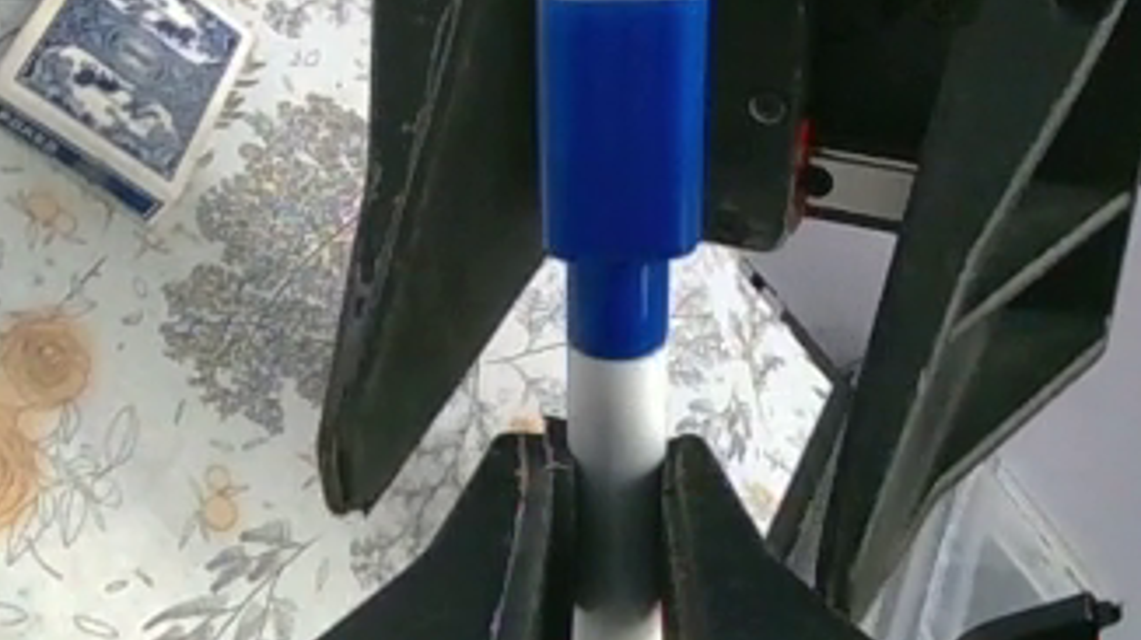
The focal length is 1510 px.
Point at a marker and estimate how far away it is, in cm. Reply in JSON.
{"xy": [621, 96], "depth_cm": 11.5}
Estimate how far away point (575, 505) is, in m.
0.125
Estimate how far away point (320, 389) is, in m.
0.499
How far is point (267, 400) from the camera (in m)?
0.481
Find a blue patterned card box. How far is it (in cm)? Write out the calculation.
Position in the image: (117, 78)
Endpoints: (33, 14), (211, 125)
Size in pixels = sqrt((211 - 33)^2 + (125 - 14)^2) = 210 px
Real size: about 6.4 cm
Depth = focal length * real size / size in pixels = 1510 * 6.4 / 210 = 46.0 cm
